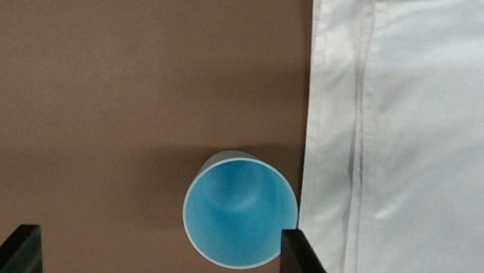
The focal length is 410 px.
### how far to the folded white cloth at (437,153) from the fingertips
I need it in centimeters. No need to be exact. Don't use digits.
Twenty-nine centimetres.

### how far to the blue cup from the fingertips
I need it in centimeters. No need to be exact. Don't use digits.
Twenty centimetres.

